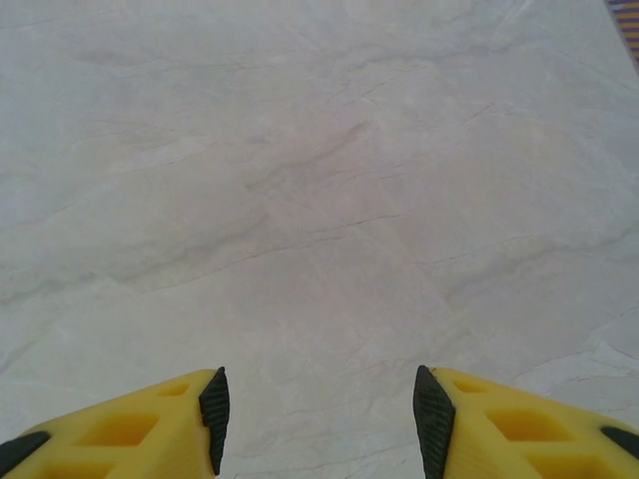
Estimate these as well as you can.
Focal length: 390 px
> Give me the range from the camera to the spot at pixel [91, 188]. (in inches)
Approximately 9.1 inches.
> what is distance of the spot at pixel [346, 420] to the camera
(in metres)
Estimated at 0.207 metres.
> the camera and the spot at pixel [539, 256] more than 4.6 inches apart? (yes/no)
Yes.
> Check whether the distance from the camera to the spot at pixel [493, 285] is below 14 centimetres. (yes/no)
No.
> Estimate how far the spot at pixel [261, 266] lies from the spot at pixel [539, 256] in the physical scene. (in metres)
I'd say 0.180 metres.
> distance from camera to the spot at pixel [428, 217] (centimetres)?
25.3 centimetres.
